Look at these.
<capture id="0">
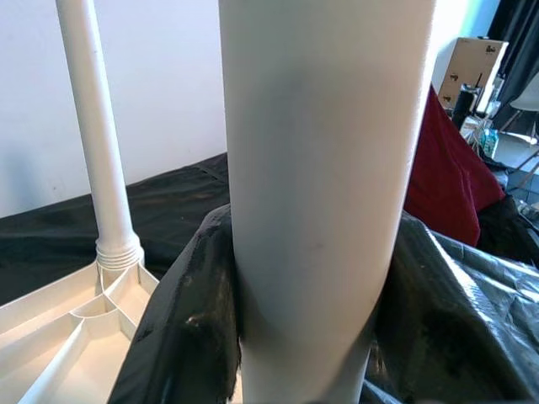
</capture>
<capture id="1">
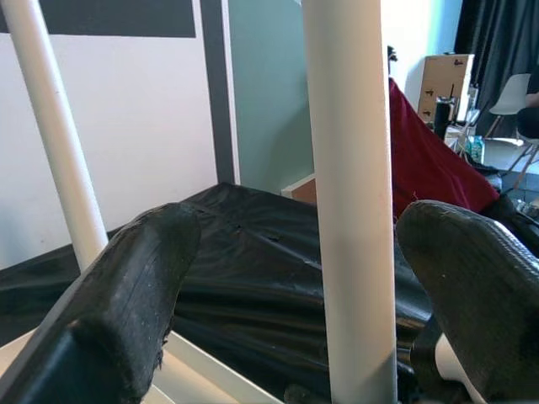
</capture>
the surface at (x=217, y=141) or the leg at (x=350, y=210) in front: the leg at (x=350, y=210)
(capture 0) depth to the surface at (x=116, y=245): 43.8 cm
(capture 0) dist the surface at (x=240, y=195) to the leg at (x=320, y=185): 1.6 cm
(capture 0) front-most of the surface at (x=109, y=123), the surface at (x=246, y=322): the surface at (x=246, y=322)
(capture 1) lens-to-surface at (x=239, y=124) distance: 100.6 cm
